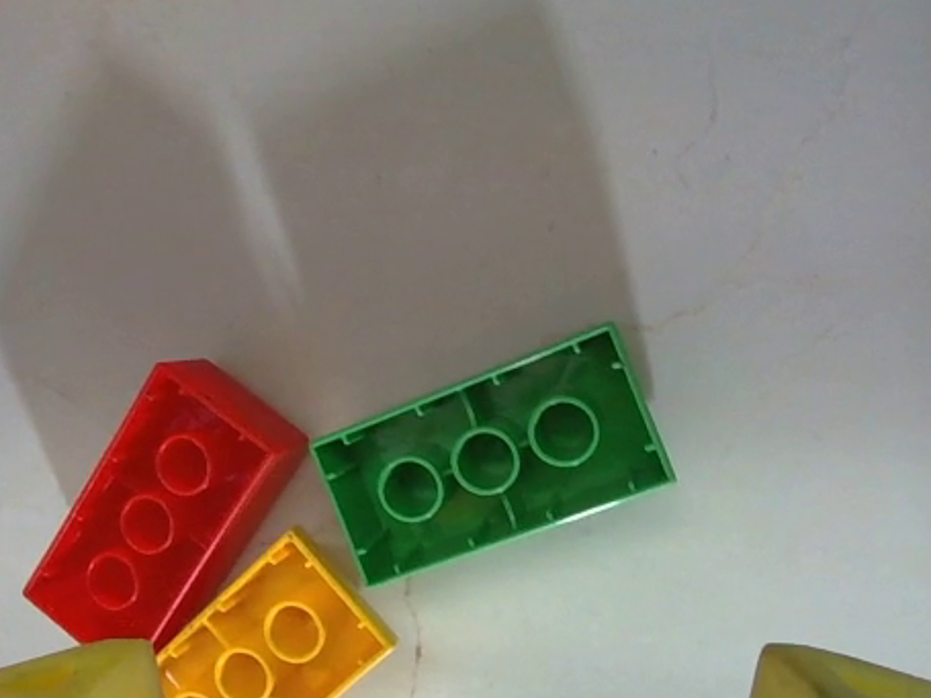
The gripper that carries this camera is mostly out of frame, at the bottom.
Input: Along the approach axis only, how far from the fingertips to the yellow rectangular plastic brick @ (289, 635)?
Output: 5.8 centimeters
Input: Euclidean distance, fingertips → the green brick @ (543, 441)?
Output: 6.5 centimeters
Input: My fingers vs the yellow rectangular plastic brick @ (289, 635): how far apart, left to right?
Output: left 3.5 centimeters
